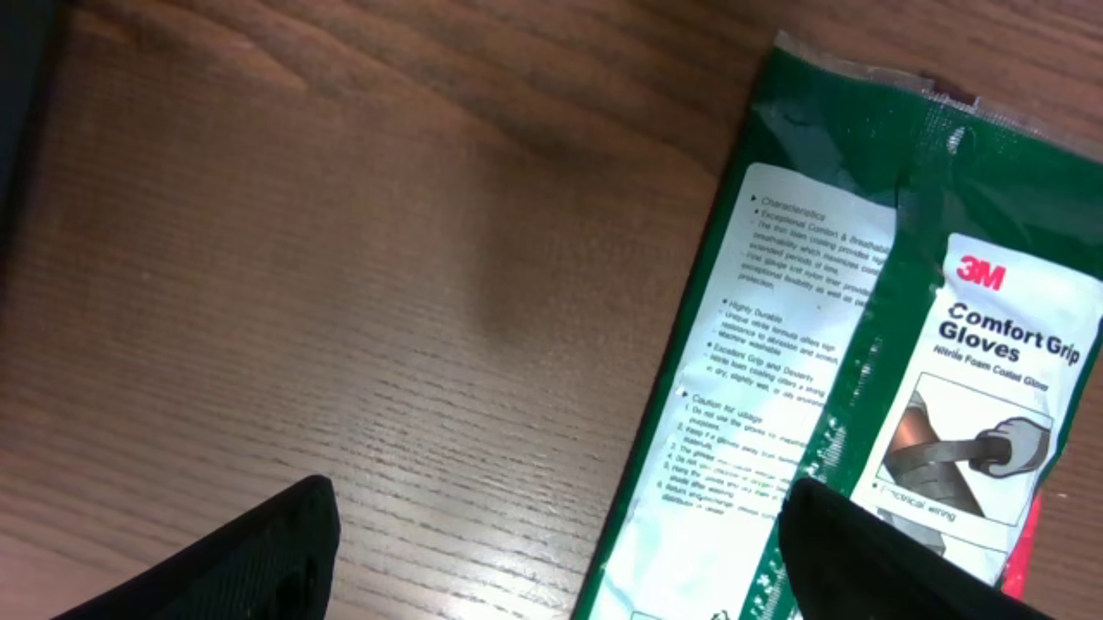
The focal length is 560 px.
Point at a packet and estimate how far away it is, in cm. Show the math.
Location: (893, 290)
Endpoints: (676, 323), (1058, 454)
Apparent size = √((1058 - 676)² + (454 - 323)²) = 404 px
True size ≈ 13.2 cm
Distance = focal length × true size / apparent size = 560 × 13.2 / 404 = 18.3 cm
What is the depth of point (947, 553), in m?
0.184
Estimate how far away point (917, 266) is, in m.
0.177
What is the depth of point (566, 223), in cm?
19.3
